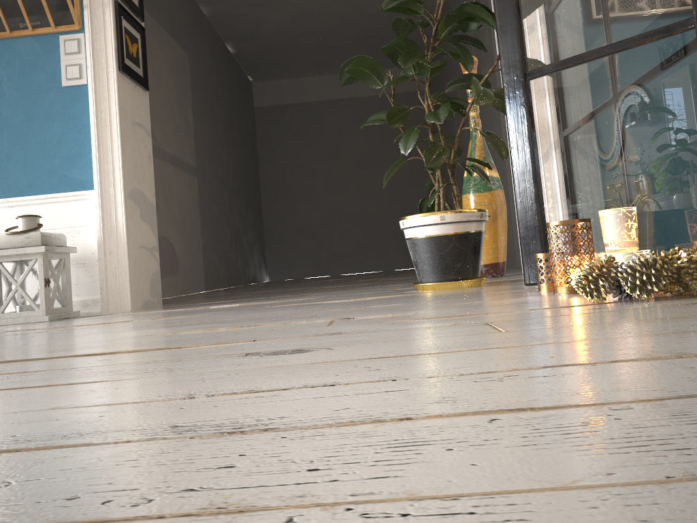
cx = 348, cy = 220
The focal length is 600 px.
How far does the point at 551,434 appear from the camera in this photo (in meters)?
0.40

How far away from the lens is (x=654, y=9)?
1.60m

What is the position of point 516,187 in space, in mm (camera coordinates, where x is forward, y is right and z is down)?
(1896, 530, -103)

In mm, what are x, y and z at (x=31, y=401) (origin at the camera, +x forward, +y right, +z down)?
(697, -367, 210)

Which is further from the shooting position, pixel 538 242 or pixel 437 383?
pixel 538 242

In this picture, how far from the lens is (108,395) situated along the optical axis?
69cm

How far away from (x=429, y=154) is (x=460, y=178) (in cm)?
448

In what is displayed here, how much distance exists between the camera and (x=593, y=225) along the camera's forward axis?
1.73m

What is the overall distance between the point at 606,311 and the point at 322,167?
799cm

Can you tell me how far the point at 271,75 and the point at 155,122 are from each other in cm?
436

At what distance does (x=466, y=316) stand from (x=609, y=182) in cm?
73

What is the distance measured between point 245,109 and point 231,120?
0.99 meters

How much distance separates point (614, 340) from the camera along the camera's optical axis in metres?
0.75

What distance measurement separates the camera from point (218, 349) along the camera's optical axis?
103 cm

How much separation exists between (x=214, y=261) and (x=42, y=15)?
3.39 m

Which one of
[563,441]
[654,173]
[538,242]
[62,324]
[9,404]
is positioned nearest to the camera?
[563,441]

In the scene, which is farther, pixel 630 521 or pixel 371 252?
pixel 371 252

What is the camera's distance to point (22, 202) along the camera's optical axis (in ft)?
9.61

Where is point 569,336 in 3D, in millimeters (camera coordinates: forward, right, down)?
(812, 298, 157)

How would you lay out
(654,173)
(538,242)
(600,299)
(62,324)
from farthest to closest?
(62,324)
(538,242)
(654,173)
(600,299)

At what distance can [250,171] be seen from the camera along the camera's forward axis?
836cm

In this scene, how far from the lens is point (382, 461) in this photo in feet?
1.23

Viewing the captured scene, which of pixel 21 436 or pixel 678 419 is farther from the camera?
pixel 21 436
